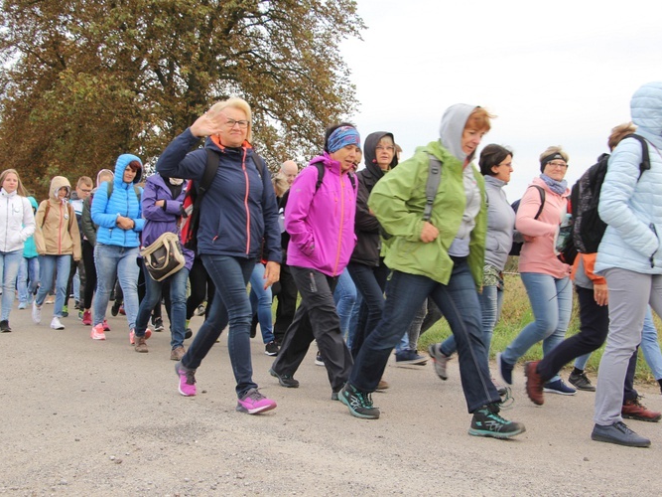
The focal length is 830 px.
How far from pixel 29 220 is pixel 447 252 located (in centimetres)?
679

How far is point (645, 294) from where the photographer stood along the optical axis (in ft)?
16.1

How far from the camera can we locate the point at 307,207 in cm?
598

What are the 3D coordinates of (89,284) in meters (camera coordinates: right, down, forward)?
(-3.31, 0.50, 11.44)

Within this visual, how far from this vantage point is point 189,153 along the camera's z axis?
5.52 m

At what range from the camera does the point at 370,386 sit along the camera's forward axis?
17.8 ft

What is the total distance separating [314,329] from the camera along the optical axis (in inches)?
237

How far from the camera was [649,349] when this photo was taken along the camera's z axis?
642 cm

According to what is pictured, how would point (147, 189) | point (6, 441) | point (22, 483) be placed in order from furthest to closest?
1. point (147, 189)
2. point (6, 441)
3. point (22, 483)

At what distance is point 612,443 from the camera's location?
495cm

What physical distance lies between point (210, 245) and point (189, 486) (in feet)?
6.98

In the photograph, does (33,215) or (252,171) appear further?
(33,215)

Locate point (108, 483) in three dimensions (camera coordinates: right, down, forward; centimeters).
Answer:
(-102, 107, 381)

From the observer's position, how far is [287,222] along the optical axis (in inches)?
235

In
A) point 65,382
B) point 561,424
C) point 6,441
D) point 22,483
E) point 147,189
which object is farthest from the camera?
point 147,189

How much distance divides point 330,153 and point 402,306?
62.8 inches

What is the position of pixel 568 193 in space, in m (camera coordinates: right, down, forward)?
(1.97, -0.46, 6.90)

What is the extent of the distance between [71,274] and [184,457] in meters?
9.35

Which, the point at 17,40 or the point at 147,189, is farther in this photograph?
the point at 17,40

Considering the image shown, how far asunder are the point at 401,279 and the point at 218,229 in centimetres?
130

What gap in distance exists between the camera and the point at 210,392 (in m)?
6.25

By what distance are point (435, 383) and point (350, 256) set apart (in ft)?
4.72

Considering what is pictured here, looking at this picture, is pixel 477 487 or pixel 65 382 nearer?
pixel 477 487
